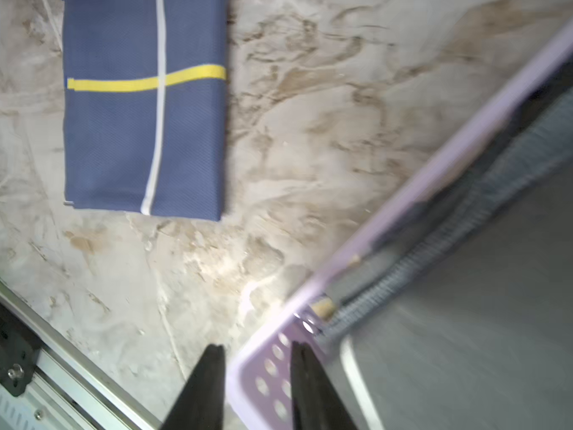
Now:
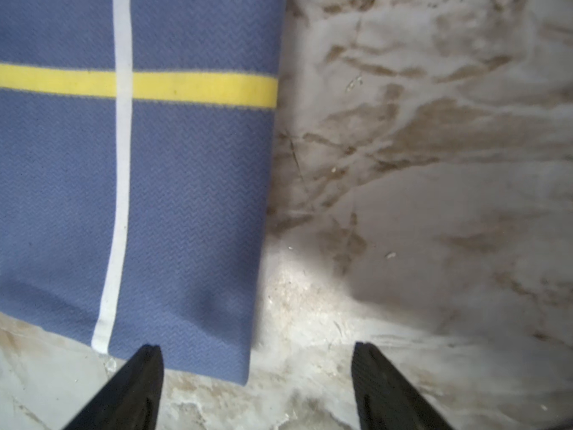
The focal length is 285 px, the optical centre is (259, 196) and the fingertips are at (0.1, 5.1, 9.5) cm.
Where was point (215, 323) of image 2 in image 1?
[203, 184]
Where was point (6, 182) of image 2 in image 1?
[104, 134]
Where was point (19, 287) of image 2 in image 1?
[104, 192]
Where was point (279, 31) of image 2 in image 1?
[224, 49]
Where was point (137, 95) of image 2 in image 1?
[167, 84]
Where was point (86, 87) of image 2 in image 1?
[144, 85]
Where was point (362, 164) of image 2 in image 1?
[266, 101]
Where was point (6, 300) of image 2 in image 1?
[97, 200]
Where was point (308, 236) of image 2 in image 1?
[247, 142]
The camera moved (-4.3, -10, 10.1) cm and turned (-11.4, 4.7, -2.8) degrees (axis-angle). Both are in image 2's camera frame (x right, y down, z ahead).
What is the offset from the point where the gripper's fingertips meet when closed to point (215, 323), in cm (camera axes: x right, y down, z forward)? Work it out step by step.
Match in image 1: (203, 184)
Lens distortion: small
Without the rotation = (203, 184) rotated by (11.4, -4.7, 2.8) degrees = (178, 122)
Shift in y = 122 − 323 = -201 px
Pixels from centre = 122 − 196 = -74 px
Depth = (focal length × move down − pixels from centre × move ahead) ÷ shift = (285 × (-10) − (-74) × 10.1) ÷ (-201) = (-2850 − (-747.4)) ÷ (-201) = -2102.6 ÷ (-201) = 10.5 cm
Right of the camera ≈ -1.6 cm
Down from the camera ≈ 4.3 cm
Offset = (right, down, depth) − fingertips = (-1.6, 4.3, 10.5) − (0.1, 5.1, 9.5) = (-1.7, -0.8, 1.0) cm
Between the fingers? maybe
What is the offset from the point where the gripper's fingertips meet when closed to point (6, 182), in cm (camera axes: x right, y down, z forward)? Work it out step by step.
Match in image 1: (104, 134)
Lens distortion: small
Without the rotation = (104, 134) rotated by (11.4, -4.7, 2.8) degrees = (65, 57)
Shift in y = 57 − 182 = -125 px
Pixels from centre = 57 − 196 = -139 px
Depth = (focal length × move down − pixels from centre × move ahead) ÷ shift = (285 × (-10) − (-139) × 10.1) ÷ (-125) = (-2850 − (-1403.9)) ÷ (-125) = -1446.1 ÷ (-125) = 11.6 cm
Right of the camera = (x − centre x) × depth ÷ focal length = (6 − 259) × 11.6 ÷ 285 = -10.3 cm
Down from the camera = (y − centre y) × depth ÷ focal length = (182 − 196) × 11.6 ÷ 285 = -0.6 cm
Offset = (right, down, depth) − fingertips = (-10.3, -0.6, 11.6) − (0.1, 5.1, 9.5) = (-10.4, -5.7, 2.1) cm
Between the fingers? no
